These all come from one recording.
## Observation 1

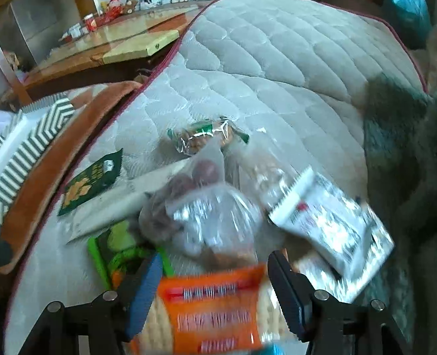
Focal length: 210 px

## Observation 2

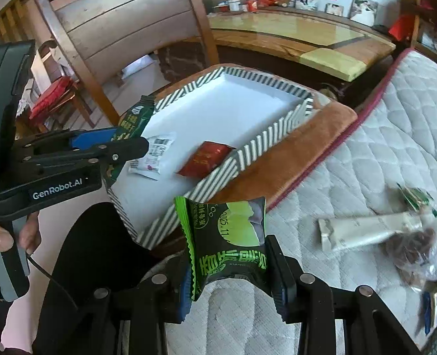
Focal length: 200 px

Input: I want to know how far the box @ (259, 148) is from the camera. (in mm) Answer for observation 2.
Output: 253 millimeters
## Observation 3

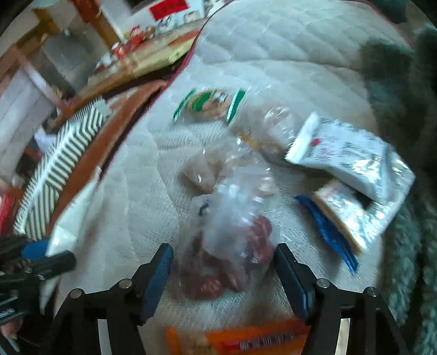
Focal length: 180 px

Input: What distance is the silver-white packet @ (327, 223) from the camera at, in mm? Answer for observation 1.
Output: 127 millimeters
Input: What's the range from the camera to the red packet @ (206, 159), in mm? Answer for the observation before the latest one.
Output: 250 millimeters
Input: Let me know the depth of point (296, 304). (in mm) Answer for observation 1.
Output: 64 millimeters
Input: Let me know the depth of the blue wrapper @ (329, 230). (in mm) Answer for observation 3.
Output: 106 millimeters
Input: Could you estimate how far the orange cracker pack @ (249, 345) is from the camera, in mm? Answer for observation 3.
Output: 71 millimeters
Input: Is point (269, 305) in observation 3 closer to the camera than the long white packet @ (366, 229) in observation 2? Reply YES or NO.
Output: YES
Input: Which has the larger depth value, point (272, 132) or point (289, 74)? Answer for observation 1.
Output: point (289, 74)
